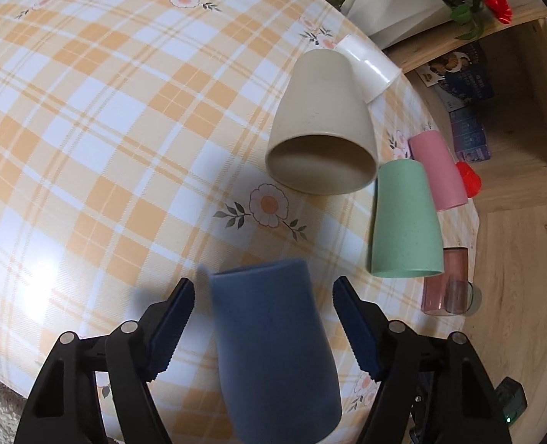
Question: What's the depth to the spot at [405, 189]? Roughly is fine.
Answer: 19 cm

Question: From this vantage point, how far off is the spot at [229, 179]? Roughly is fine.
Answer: 15 cm

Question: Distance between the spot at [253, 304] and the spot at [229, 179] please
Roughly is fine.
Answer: 8 cm

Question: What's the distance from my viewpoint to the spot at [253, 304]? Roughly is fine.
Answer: 10 cm

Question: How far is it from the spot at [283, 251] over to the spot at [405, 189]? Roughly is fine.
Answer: 12 cm

